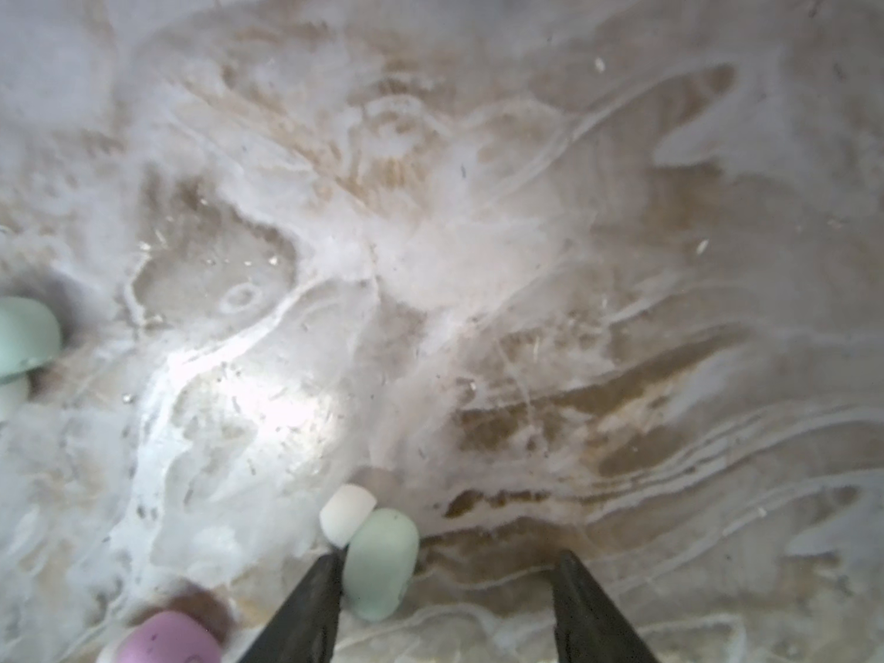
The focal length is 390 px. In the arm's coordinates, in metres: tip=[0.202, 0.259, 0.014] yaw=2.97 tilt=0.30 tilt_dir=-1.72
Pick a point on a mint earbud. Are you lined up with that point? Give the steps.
Mint earbud: at (380, 564)
Spot straight below the gripper: (451, 568)
Offset right in the image ≈ -0.016 m
Offset up in the image ≈ 0.006 m
Image right, in the arm's axes = (cos(yaw), sin(yaw)) = (cos(2.97), sin(2.97)) = (-0.985, 0.171)
Image up, in the arm's axes = (-sin(yaw), cos(yaw)) = (-0.171, -0.985)
Move = offset right * image right + offset up * image up = -0.016 * (-0.985, 0.171) + 0.006 * (-0.171, -0.985) = (0.015, -0.009) m
New position = tip + move = (0.202, 0.259) + (0.015, -0.009) = (0.217, 0.250) m
Distance to move = sqrt(0.015^2 + (-0.009)^2) = 0.017 m
Lined up (within 0.02 m)? 0.017 < 0.02, so yes
